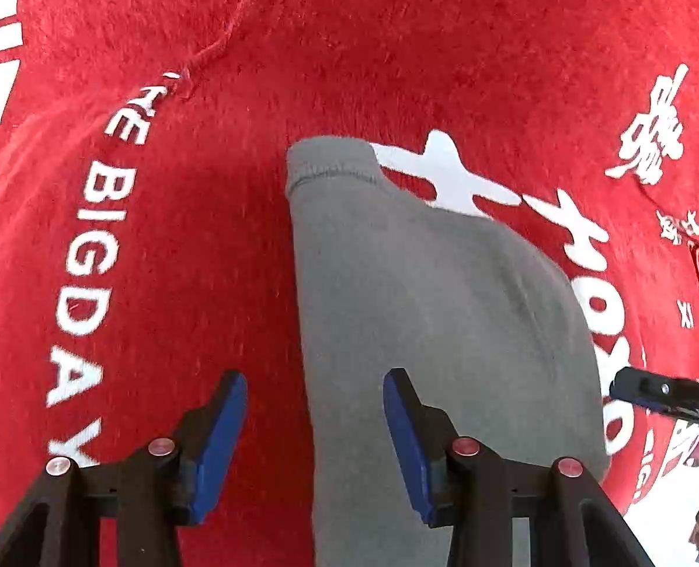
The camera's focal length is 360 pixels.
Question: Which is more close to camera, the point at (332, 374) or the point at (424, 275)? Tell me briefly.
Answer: the point at (332, 374)

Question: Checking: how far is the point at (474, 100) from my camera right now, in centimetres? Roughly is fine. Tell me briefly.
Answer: Depth: 29 cm.

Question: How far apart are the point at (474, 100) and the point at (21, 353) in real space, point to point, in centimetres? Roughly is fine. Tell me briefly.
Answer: Straight line: 40 cm.

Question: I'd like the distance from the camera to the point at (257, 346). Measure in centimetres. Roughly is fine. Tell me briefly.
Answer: Estimated at 20 cm.

